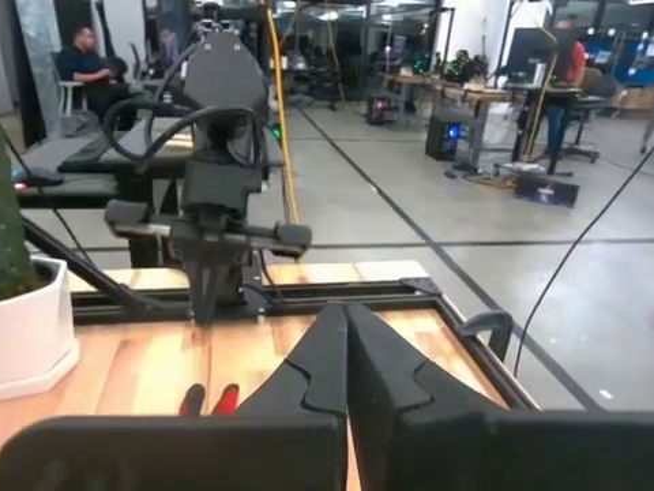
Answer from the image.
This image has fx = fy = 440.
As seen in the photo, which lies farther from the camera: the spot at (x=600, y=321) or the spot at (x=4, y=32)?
spot at (x=4, y=32)
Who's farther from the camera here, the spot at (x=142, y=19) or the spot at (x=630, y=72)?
spot at (x=630, y=72)
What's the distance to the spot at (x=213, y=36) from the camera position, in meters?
0.36
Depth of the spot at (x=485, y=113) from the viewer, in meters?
5.11
